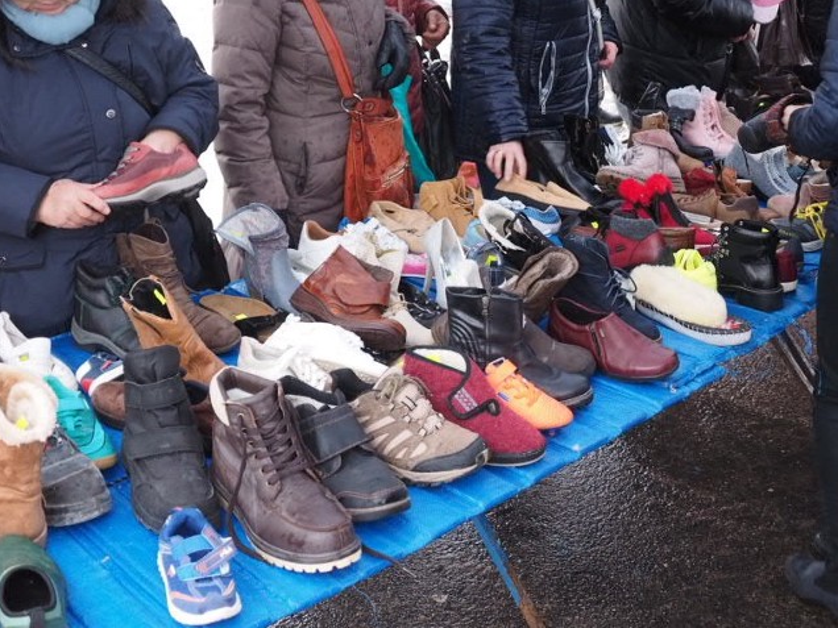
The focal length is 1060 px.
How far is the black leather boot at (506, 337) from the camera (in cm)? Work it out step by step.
Opposite edges: (446, 314), (590, 380)
True size parallel to the image plane ≈ 30.9 cm
Size in pixels = √((590 − 446)² + (380 − 314)²) = 158 px
Depth = focal length × true size ÷ size in pixels = 1060 × 30.9 ÷ 158 = 207.3 cm
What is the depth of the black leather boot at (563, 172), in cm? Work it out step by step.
Opposite edges: (544, 131), (593, 205)
True size parallel to the image plane ≈ 25.6 cm
Size in pixels = √((593 − 544)² + (205 − 131)²) = 89 px
Depth = focal length × true size ÷ size in pixels = 1060 × 25.6 ÷ 89 = 304.9 cm
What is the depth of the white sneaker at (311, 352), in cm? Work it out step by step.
Opposite edges: (241, 339), (387, 370)
True size parallel to the image plane ≈ 28.3 cm
Size in pixels = √((387 − 241)² + (370 − 339)²) = 149 px
Depth = focal length × true size ÷ size in pixels = 1060 × 28.3 ÷ 149 = 201.3 cm
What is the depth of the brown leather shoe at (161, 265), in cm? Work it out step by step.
Opposite edges: (131, 232), (223, 355)
True size parallel to the image plane ≈ 31.6 cm
Size in pixels = √((223 − 131)² + (355 − 232)²) = 154 px
Depth = focal length × true size ÷ size in pixels = 1060 × 31.6 ÷ 154 = 217.5 cm
